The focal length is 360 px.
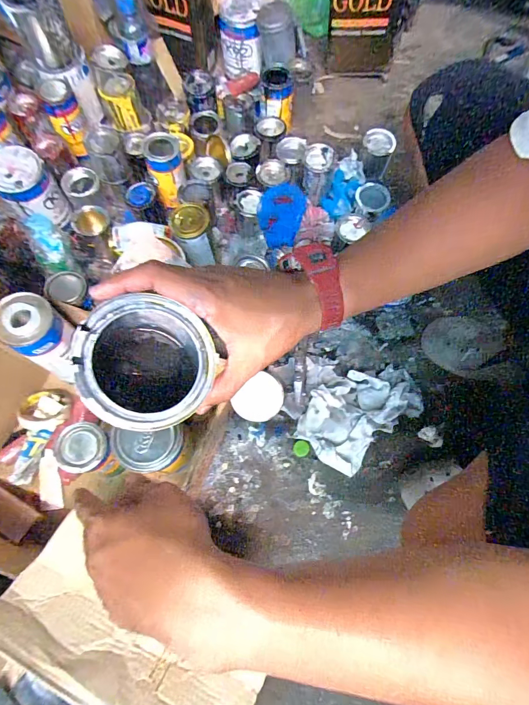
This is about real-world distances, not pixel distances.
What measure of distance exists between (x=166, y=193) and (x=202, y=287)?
620 millimetres

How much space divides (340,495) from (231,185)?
664mm

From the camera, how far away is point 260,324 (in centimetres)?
29.3

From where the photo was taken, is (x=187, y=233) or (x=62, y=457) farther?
(x=187, y=233)

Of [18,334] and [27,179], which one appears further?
[27,179]

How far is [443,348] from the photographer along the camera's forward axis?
72.0 centimetres

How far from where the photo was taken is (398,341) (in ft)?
2.440

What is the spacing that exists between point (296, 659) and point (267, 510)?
45.8cm

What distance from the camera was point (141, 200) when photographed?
0.787 m

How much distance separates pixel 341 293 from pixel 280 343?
0.069 metres

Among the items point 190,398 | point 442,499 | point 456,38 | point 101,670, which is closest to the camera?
point 190,398

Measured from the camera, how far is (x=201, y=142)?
33.94 inches

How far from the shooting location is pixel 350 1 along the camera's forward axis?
2.854ft

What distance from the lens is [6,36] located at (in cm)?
96.1

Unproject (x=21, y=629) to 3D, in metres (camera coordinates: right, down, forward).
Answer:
(-0.281, 0.323, 0.389)

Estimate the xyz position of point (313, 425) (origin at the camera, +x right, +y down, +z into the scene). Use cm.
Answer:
(9.0, 13.7, 65.1)

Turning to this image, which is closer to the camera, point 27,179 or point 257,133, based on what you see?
point 27,179

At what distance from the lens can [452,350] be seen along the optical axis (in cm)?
71.4

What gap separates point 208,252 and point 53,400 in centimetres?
39.2

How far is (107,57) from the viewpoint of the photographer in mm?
814

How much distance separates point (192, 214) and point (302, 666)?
674mm

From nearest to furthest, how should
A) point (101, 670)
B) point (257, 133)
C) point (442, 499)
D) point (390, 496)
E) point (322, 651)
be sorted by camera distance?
1. point (322, 651)
2. point (442, 499)
3. point (101, 670)
4. point (390, 496)
5. point (257, 133)

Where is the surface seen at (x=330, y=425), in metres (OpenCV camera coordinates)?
(0.122, 0.135, 0.647)
